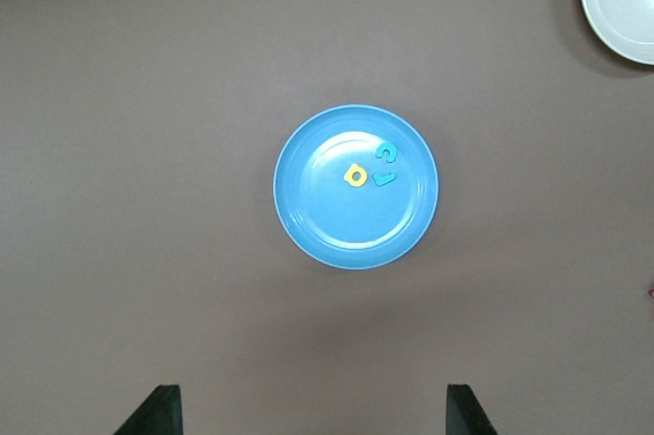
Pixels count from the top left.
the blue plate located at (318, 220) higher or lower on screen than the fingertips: higher
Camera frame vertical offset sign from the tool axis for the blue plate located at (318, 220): up
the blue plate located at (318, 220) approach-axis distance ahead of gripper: 40.0 cm
